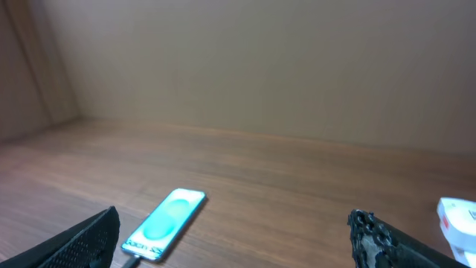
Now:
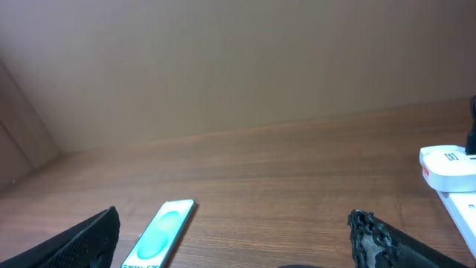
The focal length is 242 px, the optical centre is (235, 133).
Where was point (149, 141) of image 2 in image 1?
[168, 125]
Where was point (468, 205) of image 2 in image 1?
out of view
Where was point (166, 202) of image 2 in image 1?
[177, 189]
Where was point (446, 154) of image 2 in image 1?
[470, 211]
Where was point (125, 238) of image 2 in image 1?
[133, 214]
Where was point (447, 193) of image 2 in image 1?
[462, 251]
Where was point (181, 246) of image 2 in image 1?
[187, 235]
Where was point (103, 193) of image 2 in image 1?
[116, 164]
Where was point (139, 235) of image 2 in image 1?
[147, 214]
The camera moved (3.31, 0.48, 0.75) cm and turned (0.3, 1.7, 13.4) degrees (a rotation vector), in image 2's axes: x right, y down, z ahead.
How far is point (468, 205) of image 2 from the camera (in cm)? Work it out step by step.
In image 1: out of view, so can't triangulate
Depth by eye ≈ 25.5 cm
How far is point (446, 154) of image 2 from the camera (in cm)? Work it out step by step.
In image 1: (470, 211)
Lens distortion: small
Corrected for the turn = (470, 211) rotated by (-0.3, -1.7, -13.4) degrees = (468, 156)
Disparity in x = 468 − 446 = 22 px
Pixels from centre = 468 − 235 = 233 px
Depth = (focal length × move right − pixels from centre × move ahead) / disparity = (242 × 3.31 − 233 × 0.75) / 22 = (801.02 − 174.75) / 22 = 626.27 / 22 = 28.5 cm
